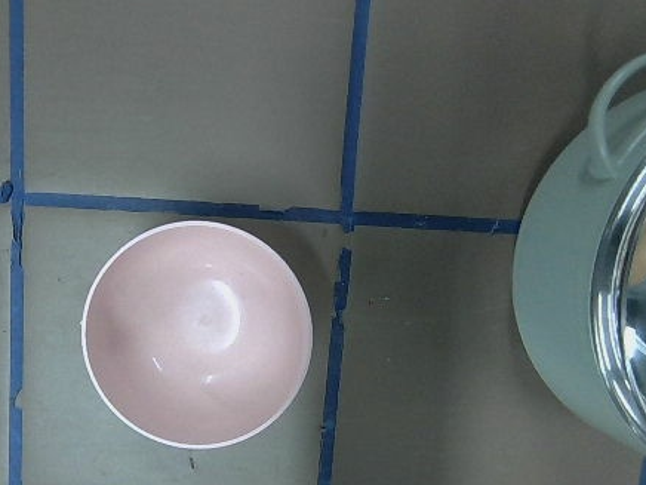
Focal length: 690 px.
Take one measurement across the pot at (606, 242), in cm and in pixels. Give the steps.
Physical size ~ 20.5 cm
Opposite edges: (605, 85), (605, 432)
Size in the image = 432 - 85 = 347 px
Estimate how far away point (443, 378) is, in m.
0.507
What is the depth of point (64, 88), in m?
0.486
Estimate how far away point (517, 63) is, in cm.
46.8
